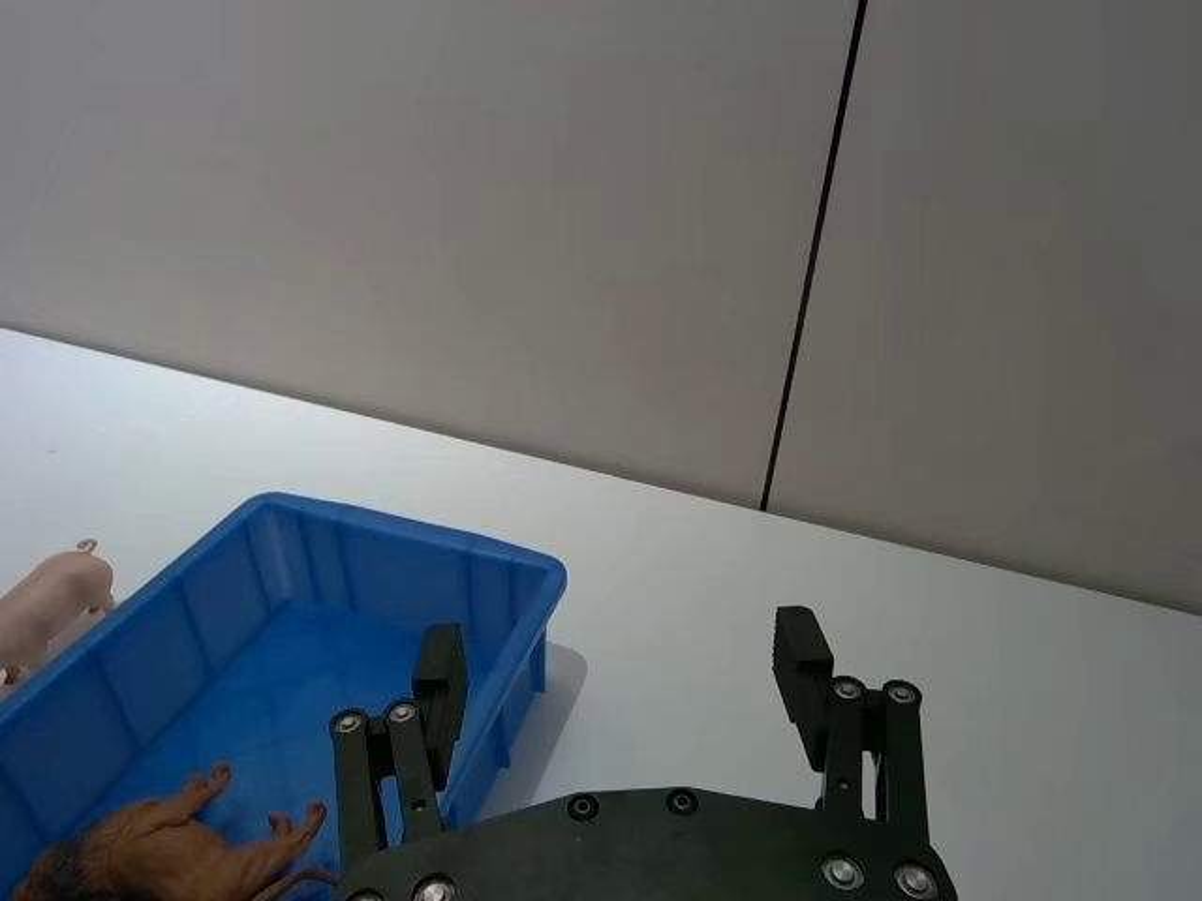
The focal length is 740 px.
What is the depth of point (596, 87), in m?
0.433
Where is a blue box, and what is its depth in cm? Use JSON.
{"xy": [290, 620], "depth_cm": 40.3}
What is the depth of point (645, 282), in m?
0.481
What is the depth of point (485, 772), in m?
0.316
